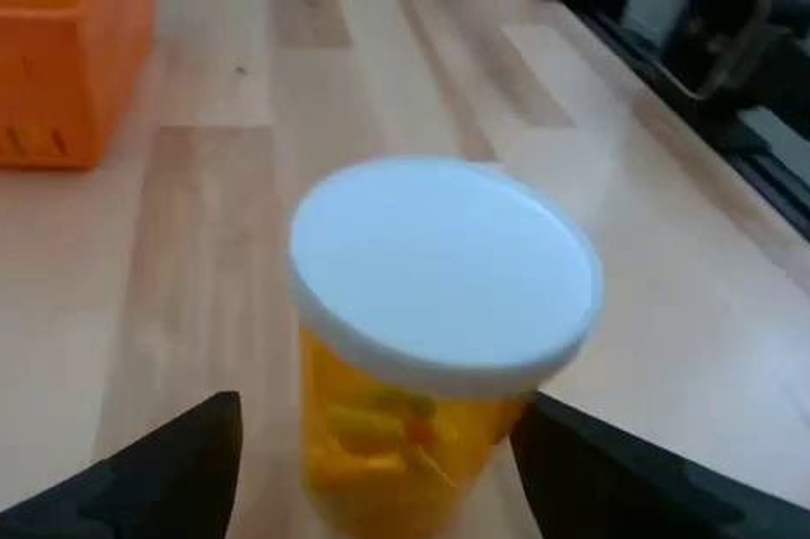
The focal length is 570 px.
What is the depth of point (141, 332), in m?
0.15
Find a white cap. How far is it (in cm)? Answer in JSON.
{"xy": [444, 266], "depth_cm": 7.3}
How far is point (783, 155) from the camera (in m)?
0.22
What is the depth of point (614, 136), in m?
0.23
